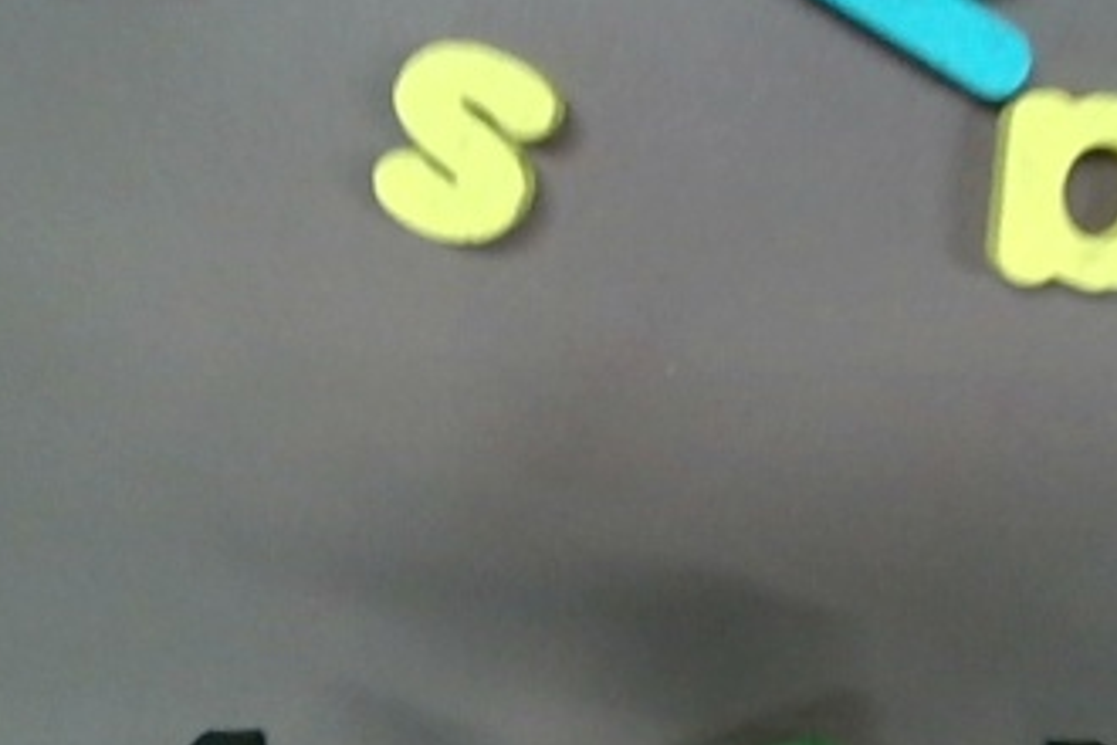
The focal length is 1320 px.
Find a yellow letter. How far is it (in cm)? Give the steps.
Location: (1050, 130)
Endpoints: (1089, 289), (1108, 97)
Apparent span = √((1108 − 1089)² + (289 − 97)²) = 193 px
True span ≈ 2.4 cm
Distance from the camera = focal length × true span ÷ apparent span = 1320 × 2.4 ÷ 193 = 16.4 cm
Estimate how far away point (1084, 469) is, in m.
0.176
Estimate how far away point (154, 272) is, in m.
0.175
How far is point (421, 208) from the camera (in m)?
0.165
